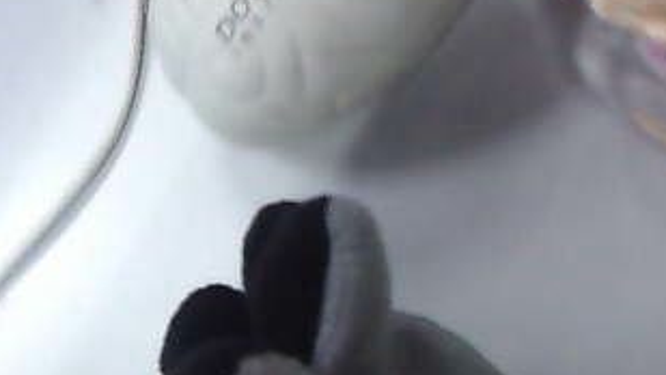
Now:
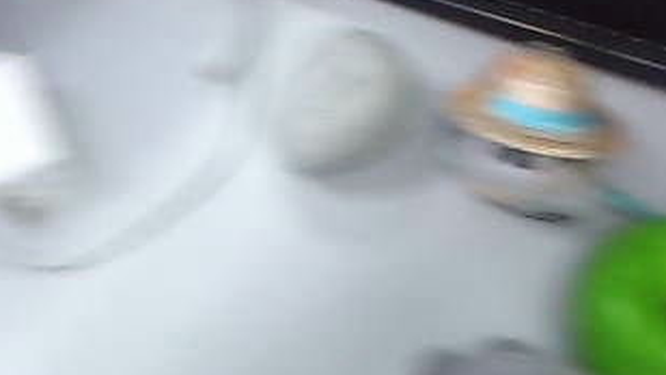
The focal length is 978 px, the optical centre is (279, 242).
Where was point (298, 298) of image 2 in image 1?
out of view
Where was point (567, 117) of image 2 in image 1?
out of view
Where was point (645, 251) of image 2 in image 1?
out of view
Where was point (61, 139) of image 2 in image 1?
out of view
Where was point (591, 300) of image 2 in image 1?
out of view
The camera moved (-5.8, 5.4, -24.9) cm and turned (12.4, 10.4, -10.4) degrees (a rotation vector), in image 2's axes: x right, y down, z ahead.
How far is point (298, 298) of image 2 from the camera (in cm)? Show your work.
Match in image 1: out of view, so can't triangulate
Depth ~ 44.2 cm
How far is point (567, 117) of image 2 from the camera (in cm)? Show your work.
Match in image 1: out of view, so can't triangulate
Depth ~ 39.7 cm
